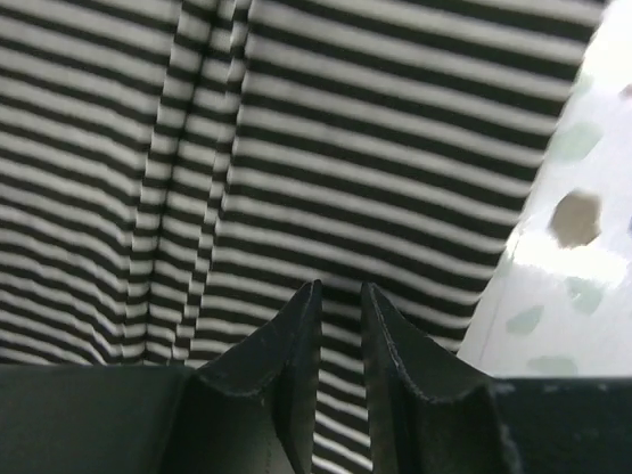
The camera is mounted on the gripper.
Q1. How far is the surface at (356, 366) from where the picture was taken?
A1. About 163 mm.

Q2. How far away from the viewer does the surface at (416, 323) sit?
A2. About 153 mm.

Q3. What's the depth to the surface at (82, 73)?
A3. About 154 mm.

